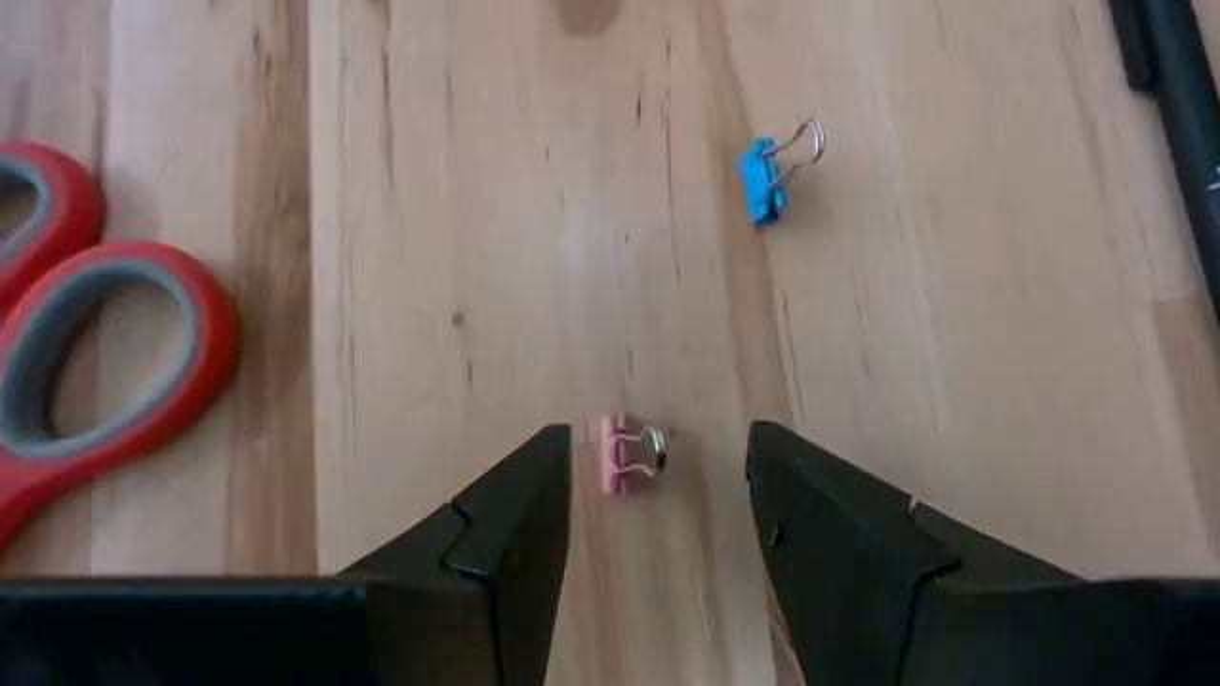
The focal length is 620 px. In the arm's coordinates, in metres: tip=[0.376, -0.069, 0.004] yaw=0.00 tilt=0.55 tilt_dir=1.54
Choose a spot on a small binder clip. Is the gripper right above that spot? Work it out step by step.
Small binder clip: at (628, 454)
Where the gripper would land: (664, 457)
Offset right in the image ~ -0.007 m
Offset up in the image ~ 0.000 m
Image right, in the arm's axes = (cos(yaw), sin(yaw)) = (cos(0.00), sin(0.00)) = (1.000, 0.000)
Image up, in the arm's axes = (-sin(yaw), cos(yaw)) = (0.000, 1.000)
Move = offset right * image right + offset up * image up = -0.007 * (1.000, 0.000) + 0.000 * (0.000, 1.000) = (-0.007, 0.000) m
Target = tip + move = (0.376, -0.069) + (-0.007, 0.000) = (0.369, -0.069) m
Distance to move = sqrt((-0.007)**2 + 0.000**2) = 0.007 m
Lined up (within 0.02 m)? 0.007 < 0.02, so yes
